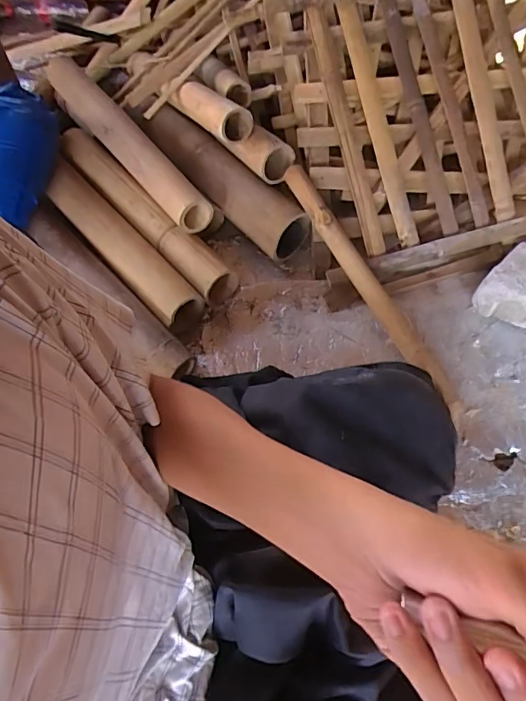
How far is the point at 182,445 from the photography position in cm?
38.2

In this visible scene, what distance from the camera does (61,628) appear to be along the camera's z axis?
236 mm

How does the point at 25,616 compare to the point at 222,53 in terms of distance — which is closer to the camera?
the point at 25,616

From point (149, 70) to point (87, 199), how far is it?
1.066ft

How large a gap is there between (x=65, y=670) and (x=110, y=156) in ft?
3.00

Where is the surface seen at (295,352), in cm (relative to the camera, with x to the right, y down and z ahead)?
(5.8, 0.3, 85.4)

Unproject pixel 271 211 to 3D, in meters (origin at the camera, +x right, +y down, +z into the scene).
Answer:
(0.014, -0.249, 0.866)

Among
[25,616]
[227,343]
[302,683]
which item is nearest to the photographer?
[25,616]

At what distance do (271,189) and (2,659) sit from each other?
827 millimetres

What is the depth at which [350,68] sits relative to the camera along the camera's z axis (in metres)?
0.93

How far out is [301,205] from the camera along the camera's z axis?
34.44 inches

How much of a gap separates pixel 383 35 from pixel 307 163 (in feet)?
0.88

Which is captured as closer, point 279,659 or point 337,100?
point 279,659

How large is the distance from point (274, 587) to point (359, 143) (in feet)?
2.54

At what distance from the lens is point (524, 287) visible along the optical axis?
2.652 feet

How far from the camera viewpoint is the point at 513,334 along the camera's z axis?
854mm

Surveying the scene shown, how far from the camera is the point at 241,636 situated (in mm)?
480

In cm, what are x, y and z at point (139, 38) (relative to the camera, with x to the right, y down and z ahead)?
(-27.1, -68.2, 105.9)

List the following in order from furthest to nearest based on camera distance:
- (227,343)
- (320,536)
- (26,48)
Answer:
1. (26,48)
2. (227,343)
3. (320,536)

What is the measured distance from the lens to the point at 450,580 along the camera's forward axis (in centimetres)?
22.6

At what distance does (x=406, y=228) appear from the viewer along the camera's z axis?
87.8 cm

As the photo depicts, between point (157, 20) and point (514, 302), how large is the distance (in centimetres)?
99.5

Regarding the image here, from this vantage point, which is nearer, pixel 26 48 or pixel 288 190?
pixel 288 190
